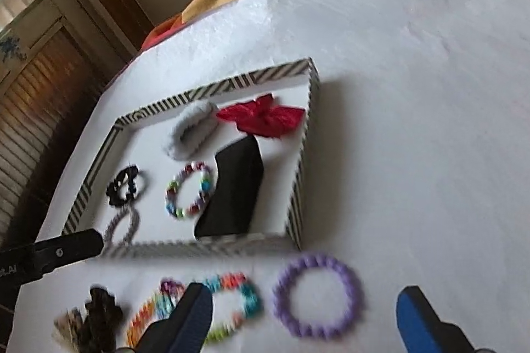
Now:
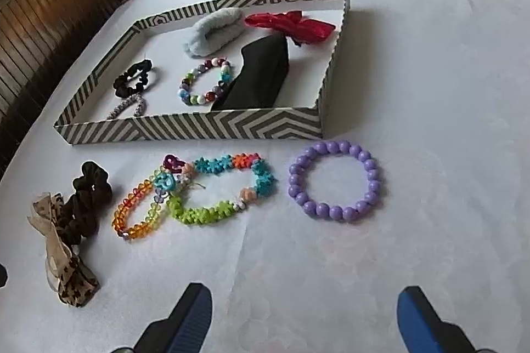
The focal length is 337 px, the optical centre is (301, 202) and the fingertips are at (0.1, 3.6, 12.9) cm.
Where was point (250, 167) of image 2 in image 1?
[238, 288]
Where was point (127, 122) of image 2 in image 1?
[122, 246]
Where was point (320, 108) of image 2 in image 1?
[293, 221]
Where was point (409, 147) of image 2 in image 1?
[388, 249]
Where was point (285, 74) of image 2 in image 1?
[260, 179]
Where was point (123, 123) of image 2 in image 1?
[118, 246]
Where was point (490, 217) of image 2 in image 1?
[472, 317]
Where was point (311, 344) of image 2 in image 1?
out of view
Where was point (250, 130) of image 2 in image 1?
[233, 251]
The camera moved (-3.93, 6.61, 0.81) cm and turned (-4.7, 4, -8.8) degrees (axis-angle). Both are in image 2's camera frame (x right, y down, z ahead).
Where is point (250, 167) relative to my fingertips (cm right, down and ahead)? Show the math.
Match in image 1: (238, 288)
Lens distortion: small
Corrected for the turn = (238, 288) rotated by (4.7, -4, 8.8) degrees = (204, 248)
Shift in y = 248 - 167 = 81 px
Pixels from centre = 248 - 202 = 46 px
Depth = (focal length * move down - pixels from centre * move ahead) / shift = (337 * 6.61 - 46 * 0.81) / 81 = (2227.57 - 37.26) / 81 = 2190.31 / 81 = 27.0 cm
Right of the camera = (x - centre x) * depth / focal length = (250 - 301) * 27.0 / 337 = -4.1 cm
Down from the camera = (y - centre y) * depth / focal length = (167 - 202) * 27.0 / 337 = -2.8 cm
From the fingertips = (right, down, depth) - fingertips = (-4.1, -2.8, 27.0) - (0.1, 3.6, 12.9) = (-4.2, -6.4, 14.1) cm
Between the fingers? no
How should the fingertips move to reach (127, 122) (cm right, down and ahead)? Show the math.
Match in image 1: (122, 246)
Lens distortion: too large to triangulate
Depth ~ 28.4 cm
Right of the camera ~ -16.6 cm
Down from the camera ~ -7.6 cm
From the fingertips = (right, down, depth) - fingertips = (-16.6, -7.6, 28.4) - (0.1, 3.6, 12.9) = (-16.7, -11.2, 15.5) cm
Between the fingers? no
